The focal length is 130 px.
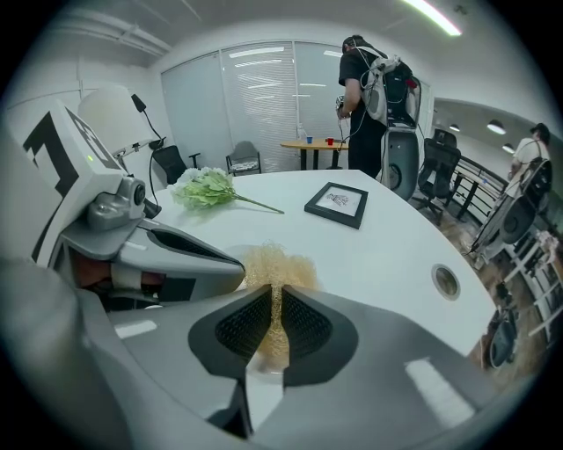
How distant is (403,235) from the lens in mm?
193

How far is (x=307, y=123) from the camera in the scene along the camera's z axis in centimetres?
177.9

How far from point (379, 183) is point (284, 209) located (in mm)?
355

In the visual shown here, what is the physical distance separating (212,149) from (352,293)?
2547mm

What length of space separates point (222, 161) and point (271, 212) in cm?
228.7

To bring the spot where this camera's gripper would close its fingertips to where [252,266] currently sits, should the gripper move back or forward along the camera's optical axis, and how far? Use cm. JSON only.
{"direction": "forward", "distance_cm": 2.2}

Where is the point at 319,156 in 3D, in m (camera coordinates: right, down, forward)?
(0.636, -1.038, 1.983)

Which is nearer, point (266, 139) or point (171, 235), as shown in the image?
point (171, 235)

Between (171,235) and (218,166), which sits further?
(218,166)

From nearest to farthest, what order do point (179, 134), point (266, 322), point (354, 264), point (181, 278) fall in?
point (181, 278)
point (266, 322)
point (354, 264)
point (179, 134)

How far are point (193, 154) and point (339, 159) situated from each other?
8.415ft

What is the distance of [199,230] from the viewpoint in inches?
9.41

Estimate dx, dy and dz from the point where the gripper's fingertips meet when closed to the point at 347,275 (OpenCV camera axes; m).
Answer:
(0.094, 0.017, 0.047)

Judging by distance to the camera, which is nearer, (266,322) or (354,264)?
(266,322)

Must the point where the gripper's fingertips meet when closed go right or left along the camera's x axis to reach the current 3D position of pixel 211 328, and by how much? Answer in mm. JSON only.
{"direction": "left", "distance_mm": 24}

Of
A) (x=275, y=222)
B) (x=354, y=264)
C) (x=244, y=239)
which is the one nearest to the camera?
(x=354, y=264)

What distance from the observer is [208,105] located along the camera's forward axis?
153.0 centimetres

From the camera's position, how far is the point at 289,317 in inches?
3.42

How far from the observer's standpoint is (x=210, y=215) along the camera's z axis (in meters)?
0.278

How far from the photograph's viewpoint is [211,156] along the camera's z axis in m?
2.010

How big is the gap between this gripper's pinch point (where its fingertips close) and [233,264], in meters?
0.040

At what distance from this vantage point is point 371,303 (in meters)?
0.121

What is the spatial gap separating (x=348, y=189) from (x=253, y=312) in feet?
1.117

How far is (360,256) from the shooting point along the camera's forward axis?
0.571 feet

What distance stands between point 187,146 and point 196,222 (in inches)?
99.04

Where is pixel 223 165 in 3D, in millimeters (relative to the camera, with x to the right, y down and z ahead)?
(-995, -964, 2116)

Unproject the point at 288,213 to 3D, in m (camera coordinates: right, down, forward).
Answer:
(0.017, -0.016, 0.268)
